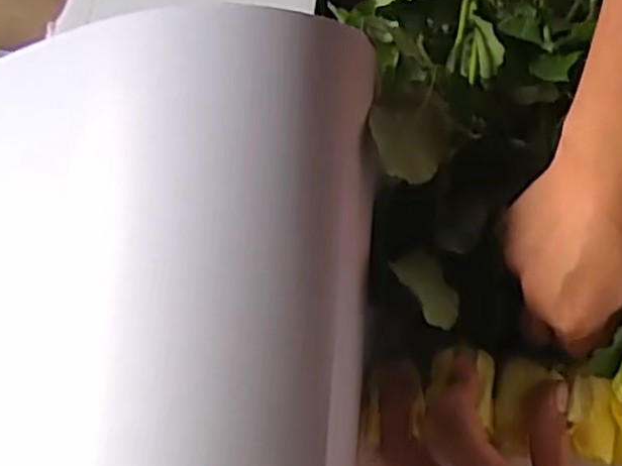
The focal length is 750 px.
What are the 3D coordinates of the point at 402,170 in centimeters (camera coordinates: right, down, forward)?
(4.2, -2.9, 33.7)

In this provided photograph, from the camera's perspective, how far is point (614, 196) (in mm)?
308

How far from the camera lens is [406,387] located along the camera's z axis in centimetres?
37.8

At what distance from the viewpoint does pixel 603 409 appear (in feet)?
1.154

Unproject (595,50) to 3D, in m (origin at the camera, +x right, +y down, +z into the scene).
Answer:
(0.125, -0.079, 0.308)

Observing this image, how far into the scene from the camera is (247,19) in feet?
1.104

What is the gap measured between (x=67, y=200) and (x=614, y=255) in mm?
242

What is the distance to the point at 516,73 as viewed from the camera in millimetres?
412

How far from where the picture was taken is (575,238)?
1.053ft

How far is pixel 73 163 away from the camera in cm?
36.1

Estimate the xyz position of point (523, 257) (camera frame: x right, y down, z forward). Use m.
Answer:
(0.100, 0.011, 0.344)

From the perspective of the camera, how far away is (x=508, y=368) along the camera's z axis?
373 mm

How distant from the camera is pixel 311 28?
0.339 m

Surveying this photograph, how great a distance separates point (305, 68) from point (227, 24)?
4.0 centimetres

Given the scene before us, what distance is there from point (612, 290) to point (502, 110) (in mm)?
137
